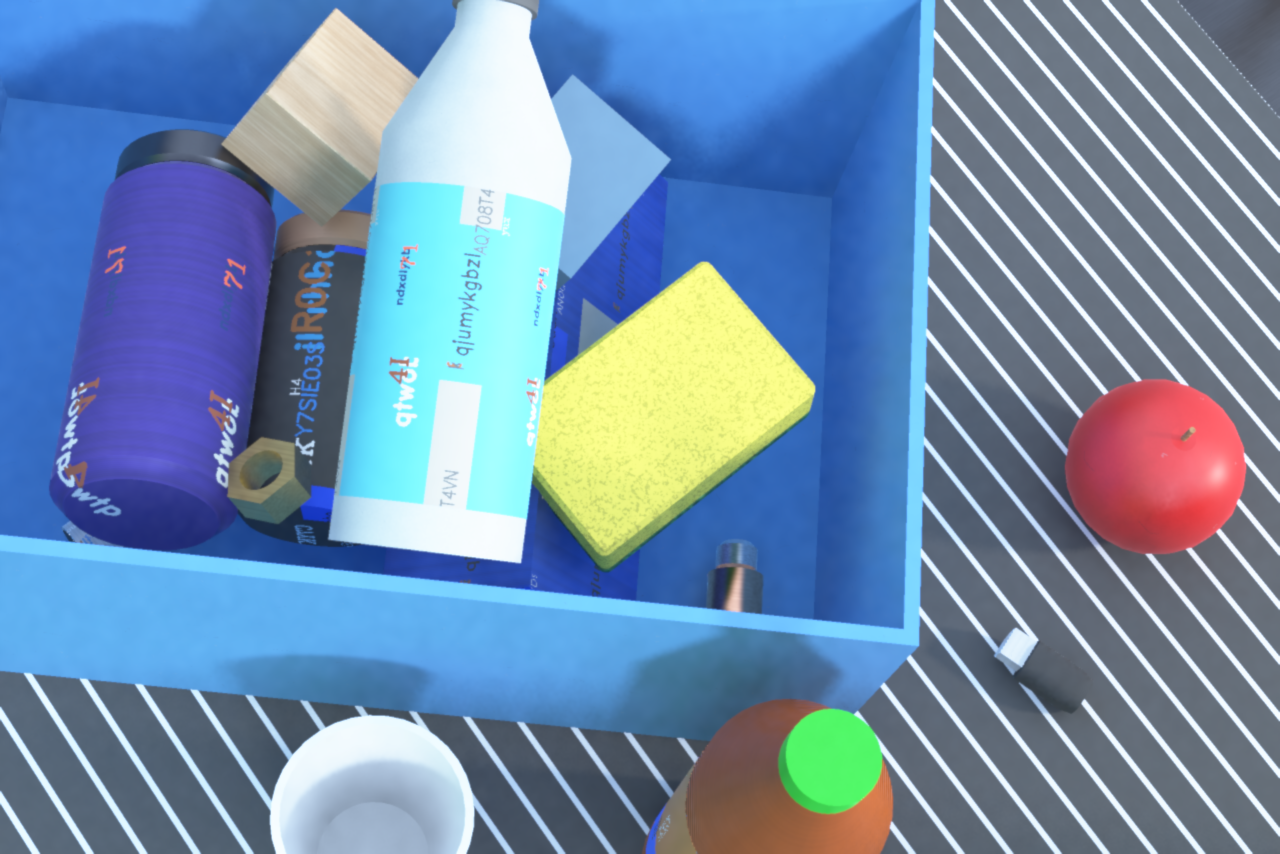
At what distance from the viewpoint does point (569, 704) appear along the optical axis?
2.676 ft

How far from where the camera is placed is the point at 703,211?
0.940m

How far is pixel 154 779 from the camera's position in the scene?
2.706ft

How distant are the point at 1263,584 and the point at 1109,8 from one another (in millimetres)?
292

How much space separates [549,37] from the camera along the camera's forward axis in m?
0.840

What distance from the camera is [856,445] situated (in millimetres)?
825

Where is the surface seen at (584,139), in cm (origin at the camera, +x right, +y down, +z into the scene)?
(-2.0, -10.5, 76.5)

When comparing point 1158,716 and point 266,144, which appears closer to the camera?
point 266,144

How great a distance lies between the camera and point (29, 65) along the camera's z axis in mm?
891

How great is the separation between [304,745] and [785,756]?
0.634ft

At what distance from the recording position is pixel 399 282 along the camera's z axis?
2.274ft

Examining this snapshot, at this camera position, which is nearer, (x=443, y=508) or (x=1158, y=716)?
(x=443, y=508)

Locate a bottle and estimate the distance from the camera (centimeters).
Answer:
(781, 787), 65.7 centimeters

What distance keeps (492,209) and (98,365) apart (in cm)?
15.8

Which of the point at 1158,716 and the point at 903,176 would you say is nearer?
the point at 903,176

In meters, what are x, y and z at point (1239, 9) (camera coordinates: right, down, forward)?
(0.621, -0.432, 2.161)

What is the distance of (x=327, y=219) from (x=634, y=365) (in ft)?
0.438

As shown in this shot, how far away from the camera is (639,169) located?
2.520 feet
